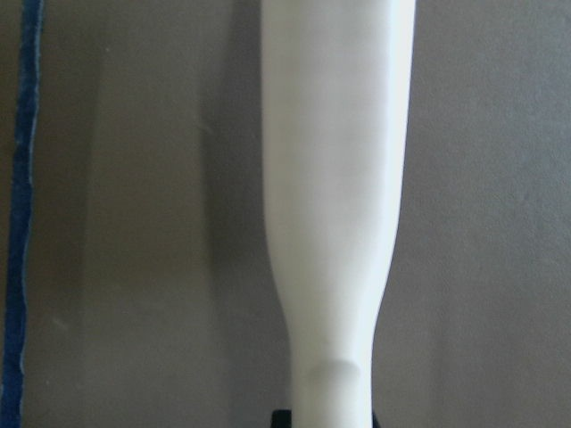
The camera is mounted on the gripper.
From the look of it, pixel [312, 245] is twelve centimetres from the camera.
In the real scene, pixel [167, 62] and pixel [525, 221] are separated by eighteen centimetres, point to point.
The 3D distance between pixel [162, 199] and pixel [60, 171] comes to five centimetres.
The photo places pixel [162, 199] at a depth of eighteen centimetres.
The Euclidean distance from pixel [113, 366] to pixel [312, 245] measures thirteen centimetres.
